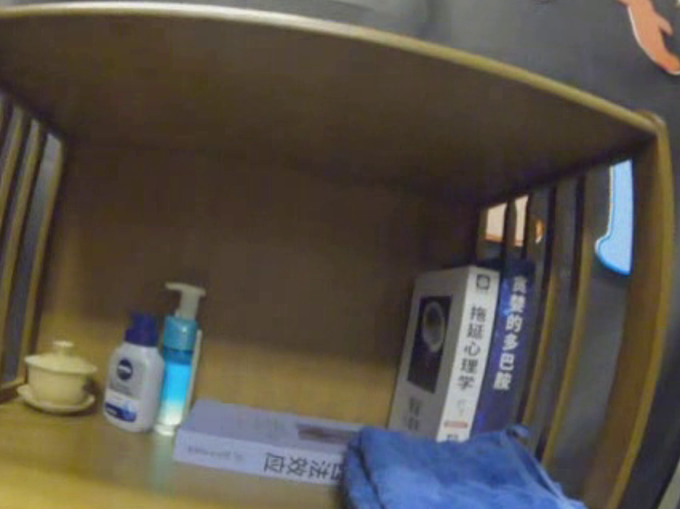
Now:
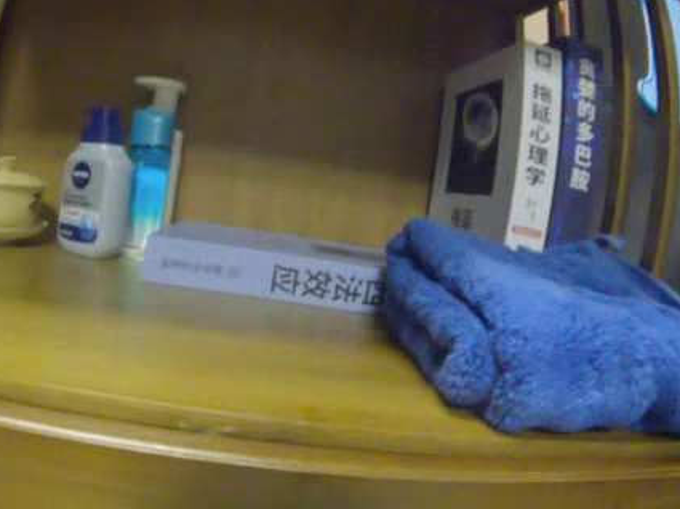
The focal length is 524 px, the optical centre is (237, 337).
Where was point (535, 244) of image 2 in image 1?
[462, 433]
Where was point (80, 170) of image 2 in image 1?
[124, 365]
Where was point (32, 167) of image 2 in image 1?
[83, 350]
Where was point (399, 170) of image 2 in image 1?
[374, 357]
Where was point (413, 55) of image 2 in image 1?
[390, 256]
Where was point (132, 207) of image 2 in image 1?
[162, 394]
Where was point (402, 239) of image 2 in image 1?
[356, 440]
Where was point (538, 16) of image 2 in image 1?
[498, 210]
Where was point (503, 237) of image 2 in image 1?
[437, 430]
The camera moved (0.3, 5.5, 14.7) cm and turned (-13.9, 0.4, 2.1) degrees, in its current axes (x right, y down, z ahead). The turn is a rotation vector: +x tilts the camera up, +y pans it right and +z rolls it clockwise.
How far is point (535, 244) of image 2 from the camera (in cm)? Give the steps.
Match in image 1: (462, 433)
Lens distortion: too large to triangulate
Depth ≈ 31.4 cm
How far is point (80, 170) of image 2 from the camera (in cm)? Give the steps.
Match in image 1: (124, 365)
Lens distortion: too large to triangulate
Depth ≈ 38.2 cm
